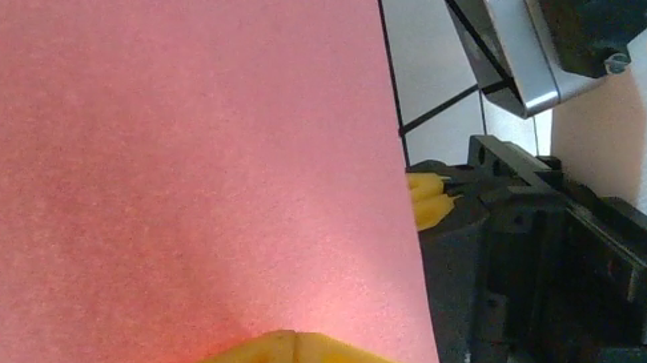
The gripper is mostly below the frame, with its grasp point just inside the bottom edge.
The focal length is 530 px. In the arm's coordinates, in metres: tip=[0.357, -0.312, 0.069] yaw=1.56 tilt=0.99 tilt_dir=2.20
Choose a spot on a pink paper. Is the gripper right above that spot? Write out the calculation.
Pink paper: pixel (124, 61)
Where the gripper would land: (124, 314)
Offset right in the picture ≈ -0.002 m
Offset up in the picture ≈ 0.061 m
Picture right, in the arm's axes = (cos(yaw), sin(yaw)) = (cos(1.56), sin(1.56)) = (0.011, 1.000)
Picture up, in the arm's axes = (-sin(yaw), cos(yaw)) = (-1.000, 0.011)
Move = offset right × picture right + offset up × picture up = -0.002 × (0.011, 1.000) + 0.061 × (-1.000, 0.011) = (-0.061, -0.001) m
Target = tip + move = (0.357, -0.312) + (-0.061, -0.001) = (0.296, -0.313) m
Length of the move = √((-0.061)² + (-0.001)²) = 0.061 m
Lined up (within 0.02 m)? 0.061 ≥ 0.02, so no
